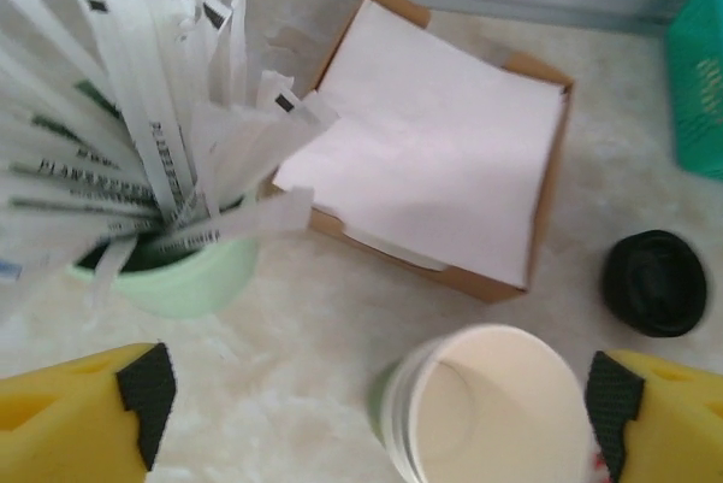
Prompt: To look directly at the black lid at pixel [653, 282], should a person sharing the camera's viewpoint turn right or left?
Response: Right

Prompt: If this photo were printed on thin paper, held up to a light and viewed from the back, on which side would the black lid at pixel [653, 282] be: right or left?
Response: Left

